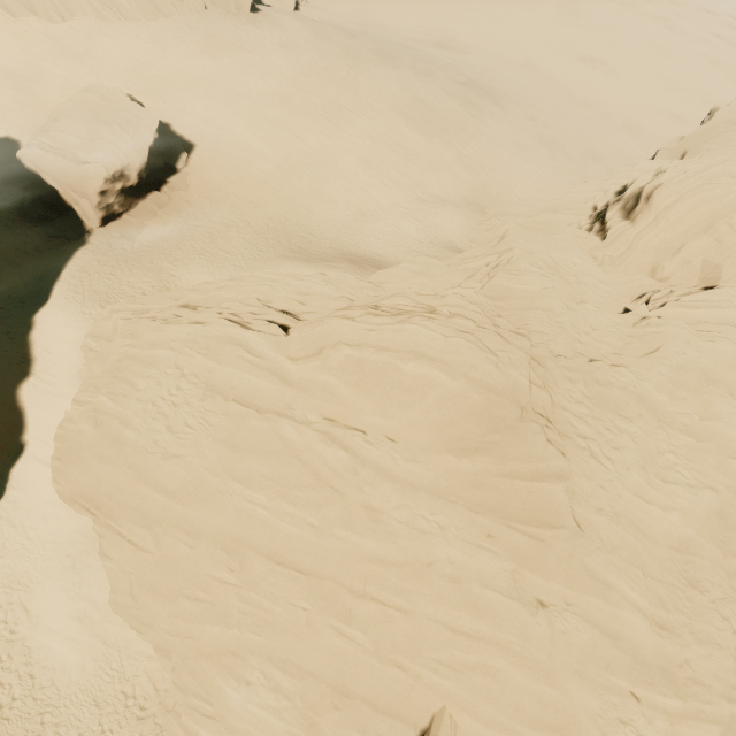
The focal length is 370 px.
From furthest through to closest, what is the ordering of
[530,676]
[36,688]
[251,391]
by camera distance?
1. [36,688]
2. [251,391]
3. [530,676]

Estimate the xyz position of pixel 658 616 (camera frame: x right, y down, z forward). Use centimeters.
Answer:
(888, 761, 1125)

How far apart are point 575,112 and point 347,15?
157 feet

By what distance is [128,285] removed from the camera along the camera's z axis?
86.1 feet

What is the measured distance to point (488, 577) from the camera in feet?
35.3

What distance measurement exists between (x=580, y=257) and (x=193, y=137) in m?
33.6

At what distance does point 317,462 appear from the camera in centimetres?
1273

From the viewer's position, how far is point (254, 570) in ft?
43.1

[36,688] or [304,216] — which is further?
[304,216]

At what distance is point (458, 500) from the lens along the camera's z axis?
39.5 ft

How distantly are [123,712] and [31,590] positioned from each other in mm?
7669

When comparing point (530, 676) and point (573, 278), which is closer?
point (530, 676)

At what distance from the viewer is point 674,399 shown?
14.3m

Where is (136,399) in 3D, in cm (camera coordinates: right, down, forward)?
(-855, 117, 1357)

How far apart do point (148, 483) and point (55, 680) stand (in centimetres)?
1391

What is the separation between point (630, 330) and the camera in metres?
16.5

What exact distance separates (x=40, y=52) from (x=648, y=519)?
56726 mm

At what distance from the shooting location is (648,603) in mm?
10953

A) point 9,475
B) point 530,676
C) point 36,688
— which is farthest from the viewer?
point 9,475

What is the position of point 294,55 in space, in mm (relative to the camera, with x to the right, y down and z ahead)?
(-7795, -33328, 39281)

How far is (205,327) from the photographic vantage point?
14867 mm

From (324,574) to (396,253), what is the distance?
1046 inches

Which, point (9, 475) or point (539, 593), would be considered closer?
point (539, 593)
